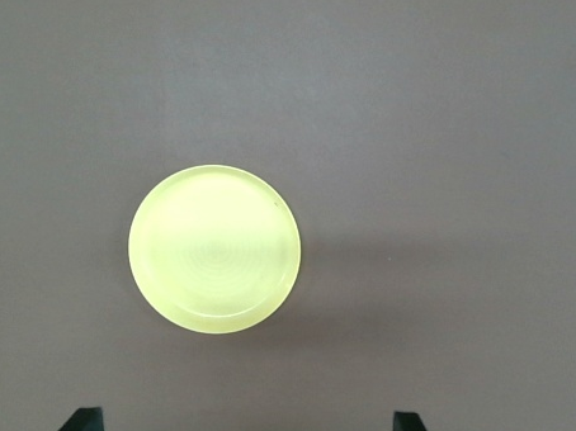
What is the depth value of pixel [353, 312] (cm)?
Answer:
It's roughly 55.4 centimeters from the lens.
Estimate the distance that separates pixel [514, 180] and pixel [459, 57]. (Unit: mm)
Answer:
The distance is about 145 millimeters.
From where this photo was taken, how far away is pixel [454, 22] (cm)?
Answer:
About 52.1 centimeters from the camera.
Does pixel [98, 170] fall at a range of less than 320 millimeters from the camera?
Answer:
no
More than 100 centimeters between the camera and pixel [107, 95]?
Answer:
no
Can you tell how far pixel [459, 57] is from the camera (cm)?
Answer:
Somewhere near 52.5 centimeters.
